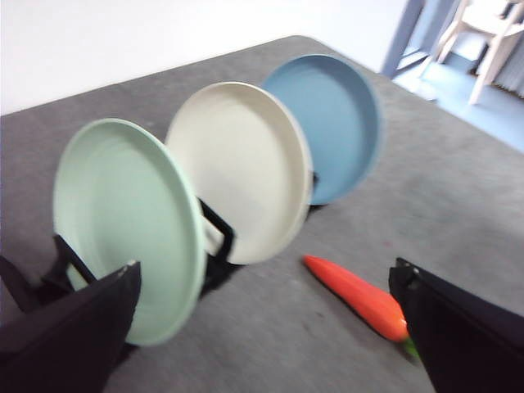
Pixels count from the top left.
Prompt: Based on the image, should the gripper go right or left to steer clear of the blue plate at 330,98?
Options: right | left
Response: left

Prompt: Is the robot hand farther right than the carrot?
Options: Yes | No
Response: No

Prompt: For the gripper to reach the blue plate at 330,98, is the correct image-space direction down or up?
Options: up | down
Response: up

